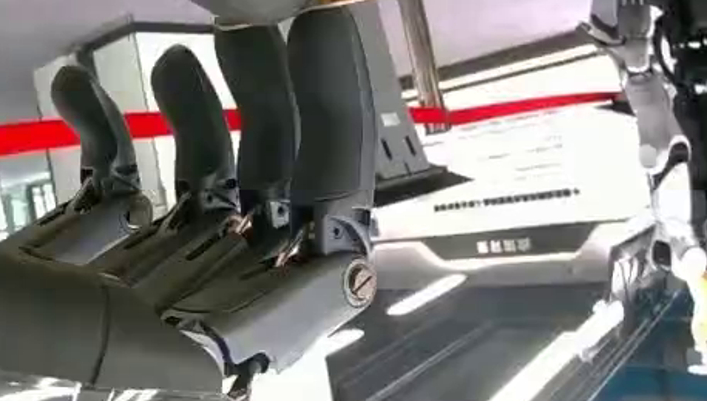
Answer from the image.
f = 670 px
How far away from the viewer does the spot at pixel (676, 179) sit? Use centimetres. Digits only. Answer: 184.0
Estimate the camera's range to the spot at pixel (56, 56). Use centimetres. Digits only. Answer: 386.1
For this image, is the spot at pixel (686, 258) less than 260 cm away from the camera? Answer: Yes.
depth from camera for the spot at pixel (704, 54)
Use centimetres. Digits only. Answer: 190.0
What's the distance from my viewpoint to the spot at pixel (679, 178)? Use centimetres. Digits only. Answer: 183.7
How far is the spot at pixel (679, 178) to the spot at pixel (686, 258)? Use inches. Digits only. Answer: 8.4
